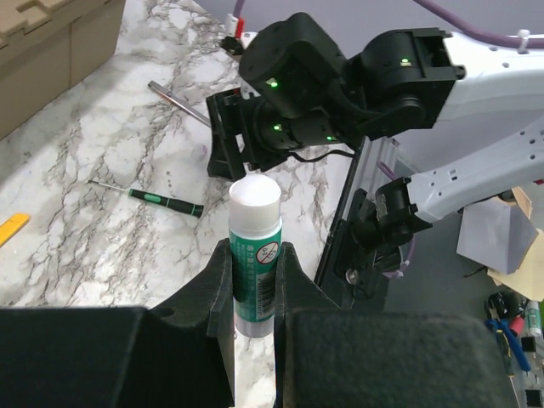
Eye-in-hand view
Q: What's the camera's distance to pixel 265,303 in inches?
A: 5.3
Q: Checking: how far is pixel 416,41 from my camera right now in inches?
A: 10.8
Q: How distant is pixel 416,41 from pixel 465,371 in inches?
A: 12.0
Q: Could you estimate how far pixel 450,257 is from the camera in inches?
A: 28.3
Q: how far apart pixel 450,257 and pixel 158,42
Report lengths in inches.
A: 28.3
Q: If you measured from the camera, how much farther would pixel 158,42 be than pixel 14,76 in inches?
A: 9.4
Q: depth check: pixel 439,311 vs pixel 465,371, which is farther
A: pixel 439,311
